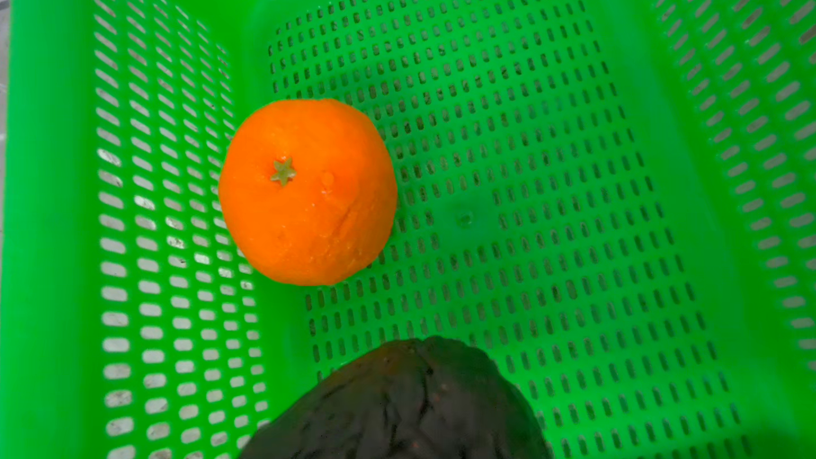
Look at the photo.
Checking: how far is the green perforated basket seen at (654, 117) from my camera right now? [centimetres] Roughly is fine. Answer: The depth is 17 centimetres.
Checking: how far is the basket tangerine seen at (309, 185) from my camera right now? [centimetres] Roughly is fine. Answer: The depth is 14 centimetres.
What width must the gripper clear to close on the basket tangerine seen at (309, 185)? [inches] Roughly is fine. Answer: roughly 3 inches
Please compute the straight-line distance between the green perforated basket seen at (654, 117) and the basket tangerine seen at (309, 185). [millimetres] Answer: That's roughly 159 millimetres.
